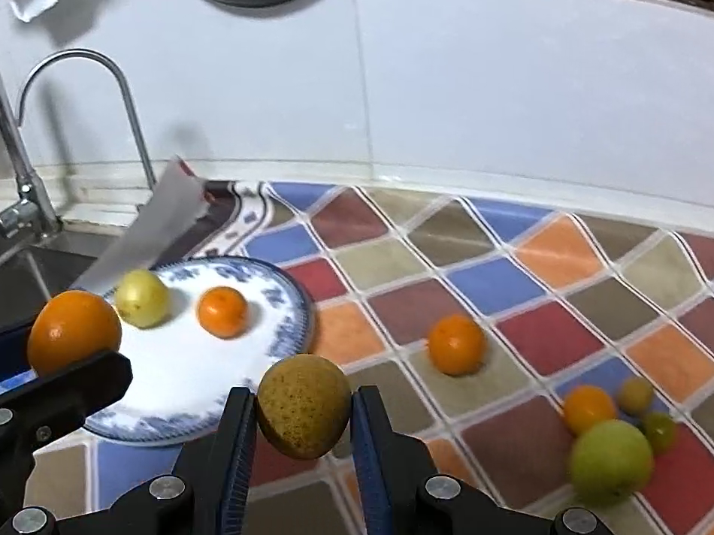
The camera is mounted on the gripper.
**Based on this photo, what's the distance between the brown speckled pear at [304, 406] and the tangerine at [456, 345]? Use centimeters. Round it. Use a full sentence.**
Measured in 3D, the distance from the brown speckled pear to the tangerine is 20cm.

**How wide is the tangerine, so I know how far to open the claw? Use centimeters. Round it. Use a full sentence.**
Measured across, the tangerine comes to 4cm.

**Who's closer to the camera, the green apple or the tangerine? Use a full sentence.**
Of the two, the green apple and the tangerine, the one nearest the camera is the green apple.

